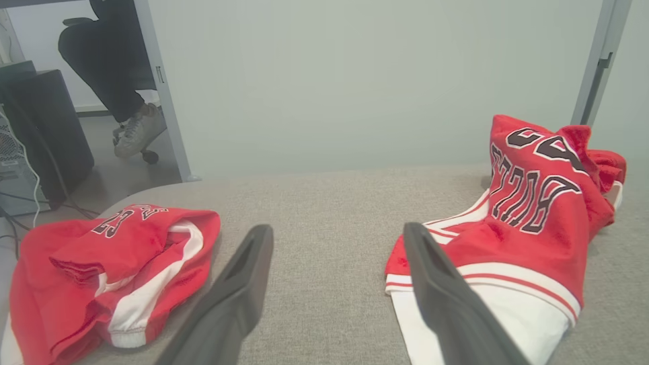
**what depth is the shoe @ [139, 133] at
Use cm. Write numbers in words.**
one hundred sixty-six centimetres

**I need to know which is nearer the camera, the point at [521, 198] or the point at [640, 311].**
the point at [640, 311]

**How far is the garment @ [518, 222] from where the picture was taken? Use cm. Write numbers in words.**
thirty centimetres

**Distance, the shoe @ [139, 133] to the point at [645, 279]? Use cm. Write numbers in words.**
one hundred eighty-five centimetres

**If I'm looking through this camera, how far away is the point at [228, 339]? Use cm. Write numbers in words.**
seven centimetres

